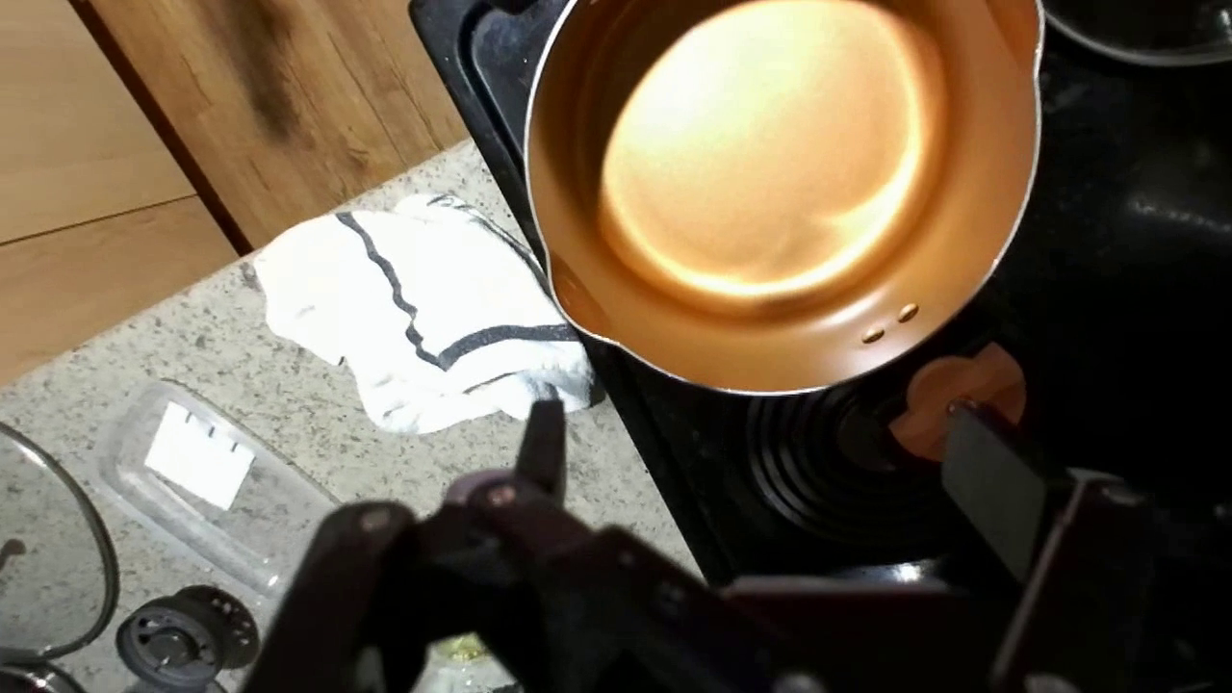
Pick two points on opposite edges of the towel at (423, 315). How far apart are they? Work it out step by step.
True size ≈ 18.5 cm
Endpoints: (398, 202), (449, 426)
Size in pixels = √((449 − 398)² + (426 − 202)²) = 230 px
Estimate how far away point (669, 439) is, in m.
0.535
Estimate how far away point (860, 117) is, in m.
0.432
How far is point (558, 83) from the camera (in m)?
0.356
